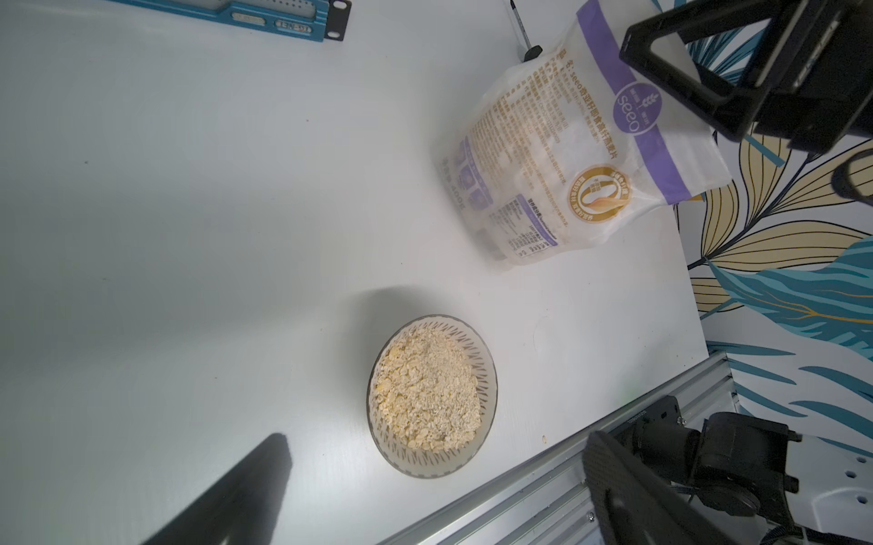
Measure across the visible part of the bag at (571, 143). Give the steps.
Physical size ≈ 13.9 cm
Opposite edges: (532, 60), (614, 232)
Size in the image = √((614 − 532)² + (232 − 60)²) = 191 px
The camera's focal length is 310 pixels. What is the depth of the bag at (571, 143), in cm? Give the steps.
Distance = focal length × physical size / size in the image = 310 × 13.9 / 191 = 22.6 cm
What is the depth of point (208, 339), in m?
0.226
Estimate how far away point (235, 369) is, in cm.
23.0
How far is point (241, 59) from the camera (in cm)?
26.8
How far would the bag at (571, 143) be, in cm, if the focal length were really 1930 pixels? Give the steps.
Distance = focal length × physical size / size in the image = 1930 × 13.9 / 191 = 140.5 cm
